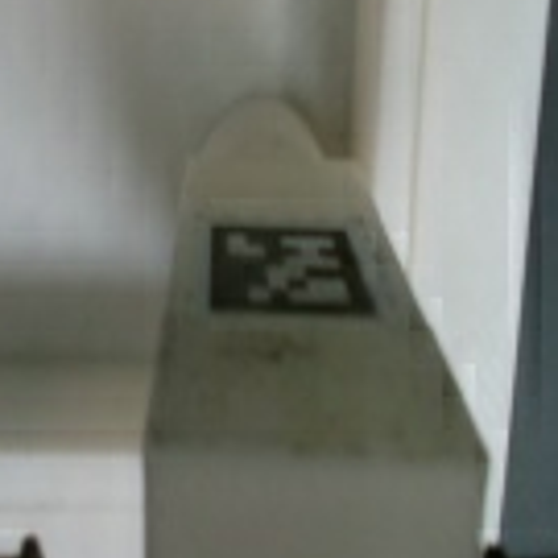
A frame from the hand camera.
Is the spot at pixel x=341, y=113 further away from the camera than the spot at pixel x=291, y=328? yes
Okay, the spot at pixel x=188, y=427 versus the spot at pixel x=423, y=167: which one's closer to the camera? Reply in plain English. Measured from the camera, the closer of the spot at pixel x=188, y=427 and the spot at pixel x=423, y=167 is the spot at pixel x=188, y=427.
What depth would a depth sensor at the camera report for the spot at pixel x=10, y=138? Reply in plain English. The range from the camera to the spot at pixel x=10, y=138 is 13.8 centimeters.
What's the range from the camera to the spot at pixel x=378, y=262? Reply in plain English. The camera sees the spot at pixel x=378, y=262 at a depth of 9.2 centimeters.
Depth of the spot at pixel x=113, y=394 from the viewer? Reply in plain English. The distance between the lens and the spot at pixel x=113, y=394 is 14.0 centimeters.
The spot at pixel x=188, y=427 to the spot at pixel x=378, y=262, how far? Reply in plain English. The spot at pixel x=188, y=427 and the spot at pixel x=378, y=262 sit about 4.0 centimeters from each other.
